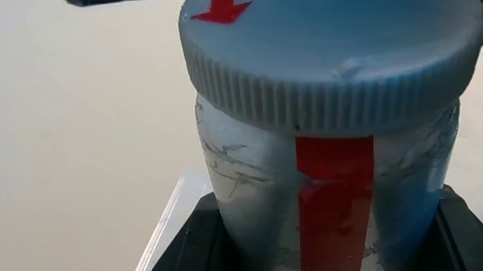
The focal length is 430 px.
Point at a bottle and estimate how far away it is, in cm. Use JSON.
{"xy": [325, 198], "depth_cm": 7.3}
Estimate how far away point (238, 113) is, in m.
0.066
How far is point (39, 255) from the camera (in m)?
0.256
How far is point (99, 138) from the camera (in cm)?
34.7
